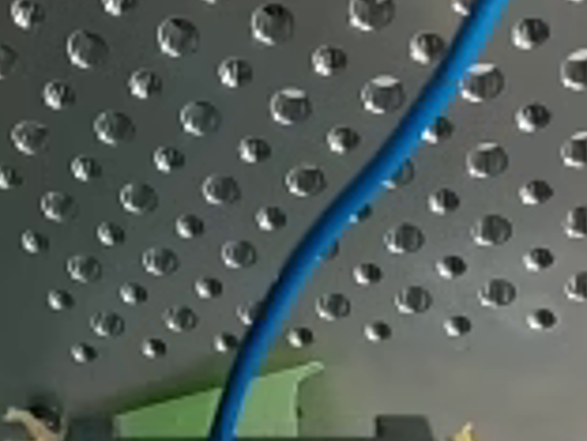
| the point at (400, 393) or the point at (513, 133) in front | point at (513, 133) |
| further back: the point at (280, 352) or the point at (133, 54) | point at (280, 352) |
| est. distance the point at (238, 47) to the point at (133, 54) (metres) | 0.02 |
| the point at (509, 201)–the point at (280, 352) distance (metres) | 0.08 |
